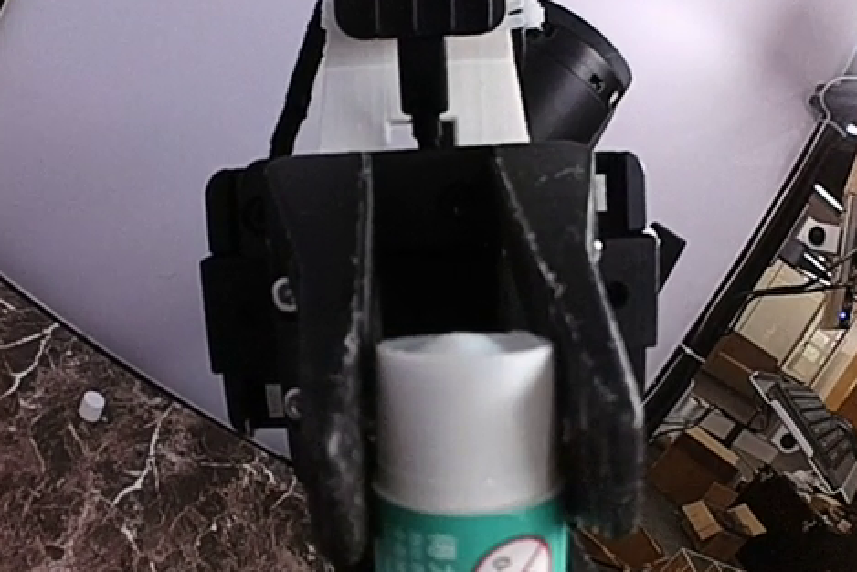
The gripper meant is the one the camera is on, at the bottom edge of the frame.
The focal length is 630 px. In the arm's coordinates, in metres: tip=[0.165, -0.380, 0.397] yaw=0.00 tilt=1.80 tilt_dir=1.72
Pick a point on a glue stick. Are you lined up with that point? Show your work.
Glue stick: at (474, 532)
Where the gripper would land if it went straight down: below the picture
Offset right in the picture ≈ -0.014 m
Offset up in the picture ≈ -0.029 m (as if seen from straight overhead; perspective puts the point's pixel above the landing spot)
Picture right, in the arm's axes = (cos(yaw), sin(yaw)) = (cos(0.00), sin(0.00)) = (1.000, 0.000)
Picture up, in the arm's axes = (-sin(yaw), cos(yaw)) = (0.000, 1.000)
Move = offset right × picture right + offset up × picture up = -0.014 × (1.000, 0.000) + (-0.029) × (0.000, 1.000) = (-0.014, -0.029) m
New position = tip + move = (0.165, -0.380) + (-0.014, -0.029) = (0.151, -0.409) m
Length of the move = √((-0.014)² + (-0.029)²) = 0.032 m
Lined up (within 0.02 m)? 0.032 ≥ 0.02, so no
